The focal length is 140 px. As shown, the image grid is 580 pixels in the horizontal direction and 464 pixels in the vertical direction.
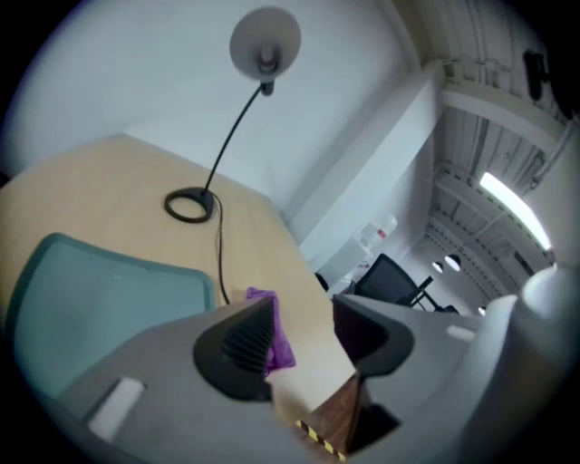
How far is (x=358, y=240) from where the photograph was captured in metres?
1.337

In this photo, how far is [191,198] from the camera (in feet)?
1.316

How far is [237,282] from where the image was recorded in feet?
0.955

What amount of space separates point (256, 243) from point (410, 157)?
1.438 m

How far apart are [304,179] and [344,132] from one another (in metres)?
0.472

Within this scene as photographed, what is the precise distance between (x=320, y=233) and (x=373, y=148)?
2.350 feet

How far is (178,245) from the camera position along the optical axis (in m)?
0.257

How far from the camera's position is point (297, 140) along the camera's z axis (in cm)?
75.0

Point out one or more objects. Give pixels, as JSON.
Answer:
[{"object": "tray", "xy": [100, 304]}, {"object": "cloth", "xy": [282, 352]}]

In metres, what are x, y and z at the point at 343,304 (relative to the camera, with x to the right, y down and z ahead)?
(0.038, 0.057, 0.094)

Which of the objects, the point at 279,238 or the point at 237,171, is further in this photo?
the point at 237,171

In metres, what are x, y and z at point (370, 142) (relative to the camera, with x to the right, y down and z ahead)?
(0.535, -0.615, 0.790)

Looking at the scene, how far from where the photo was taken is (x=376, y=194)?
101.2 centimetres

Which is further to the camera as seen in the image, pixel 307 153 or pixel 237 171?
pixel 307 153

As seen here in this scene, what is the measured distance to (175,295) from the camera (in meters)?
0.178

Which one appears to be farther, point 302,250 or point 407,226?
point 407,226

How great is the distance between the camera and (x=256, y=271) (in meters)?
0.355

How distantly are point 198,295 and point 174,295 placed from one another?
0.144 feet
